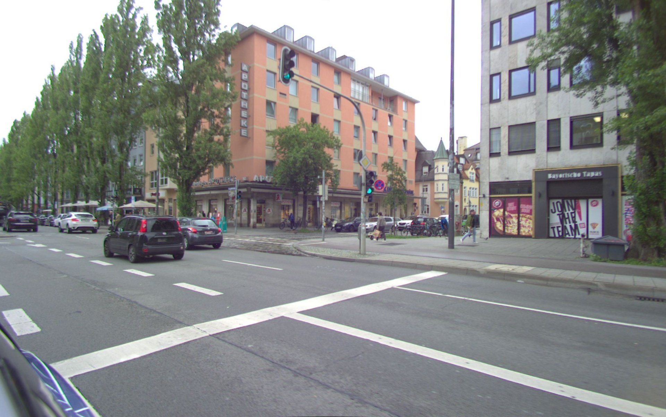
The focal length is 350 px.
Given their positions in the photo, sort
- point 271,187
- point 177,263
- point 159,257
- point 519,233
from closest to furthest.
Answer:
point 159,257, point 177,263, point 519,233, point 271,187

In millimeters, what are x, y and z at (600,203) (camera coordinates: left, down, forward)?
(-14484, -218, 18392)

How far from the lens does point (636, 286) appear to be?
7265mm

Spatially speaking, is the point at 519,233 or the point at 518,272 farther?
the point at 519,233

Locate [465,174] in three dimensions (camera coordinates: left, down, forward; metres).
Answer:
(-26.54, -6.09, 66.56)

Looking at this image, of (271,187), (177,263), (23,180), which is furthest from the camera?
(23,180)

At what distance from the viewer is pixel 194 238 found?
35.9 ft

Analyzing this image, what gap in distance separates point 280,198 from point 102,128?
23.9 meters

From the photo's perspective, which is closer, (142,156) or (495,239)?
(495,239)

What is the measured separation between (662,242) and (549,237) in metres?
9.22

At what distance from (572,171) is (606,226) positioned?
10.6ft

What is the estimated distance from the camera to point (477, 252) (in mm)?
14051

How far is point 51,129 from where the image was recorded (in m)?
59.3

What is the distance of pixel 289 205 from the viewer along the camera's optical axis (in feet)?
120

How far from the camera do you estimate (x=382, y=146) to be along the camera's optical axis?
1868 inches

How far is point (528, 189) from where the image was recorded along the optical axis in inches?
803

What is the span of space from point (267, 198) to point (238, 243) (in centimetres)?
1523

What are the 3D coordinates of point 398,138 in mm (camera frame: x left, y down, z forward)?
(-10208, -9766, 50219)

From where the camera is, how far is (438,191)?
58.8m

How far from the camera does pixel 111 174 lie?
135ft

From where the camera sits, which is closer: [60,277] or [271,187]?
[60,277]

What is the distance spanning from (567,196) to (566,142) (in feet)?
9.57

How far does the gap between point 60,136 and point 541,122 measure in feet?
211
